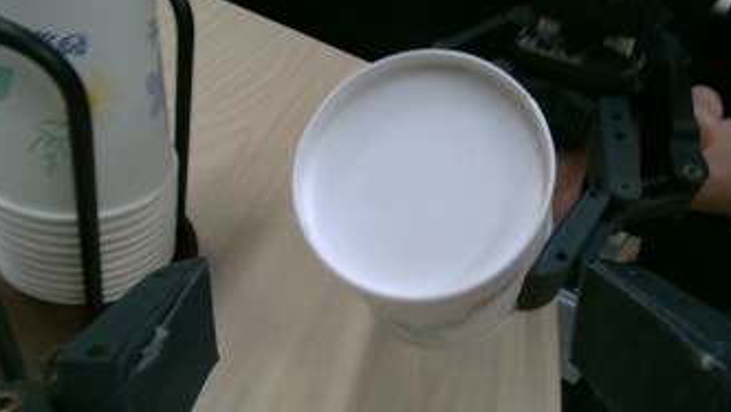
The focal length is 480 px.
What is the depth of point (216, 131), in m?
0.331
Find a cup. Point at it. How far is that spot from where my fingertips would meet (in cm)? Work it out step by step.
Where the fingertips would meet: pixel (389, 285), depth ~ 11.4 cm
Cup: pixel (423, 170), depth ~ 10.1 cm
Ahead = object depth - fingertip depth = 10.1 - 11.4 = -1.3 cm
Right of the fingertips ~ 0.6 cm
Down from the fingertips ~ -2.5 cm
Total distance = sqrt(ahead**2 + right**2 + down**2) = sqrt((-1.3)**2 + 0.6**2 + (-2.5)**2) = 2.9 cm
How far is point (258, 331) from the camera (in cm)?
23.0
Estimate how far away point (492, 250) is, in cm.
9.4
